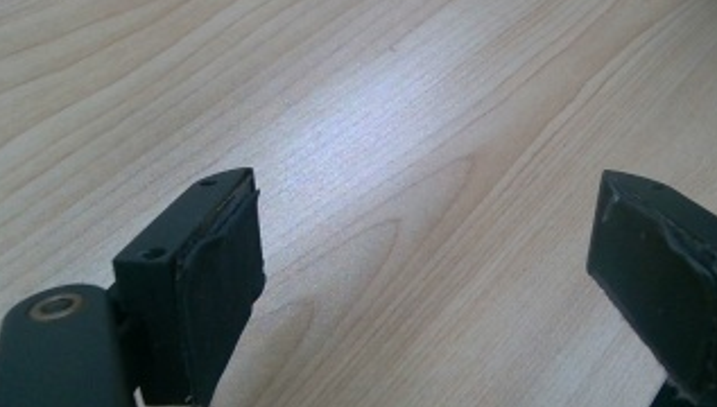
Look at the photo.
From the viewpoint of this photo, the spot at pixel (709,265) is 70 mm away.
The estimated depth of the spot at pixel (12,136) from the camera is 160 mm.
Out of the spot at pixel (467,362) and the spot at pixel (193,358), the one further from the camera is the spot at pixel (467,362).
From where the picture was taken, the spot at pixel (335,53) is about 189 mm away.
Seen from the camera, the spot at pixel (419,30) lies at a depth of 200 mm.
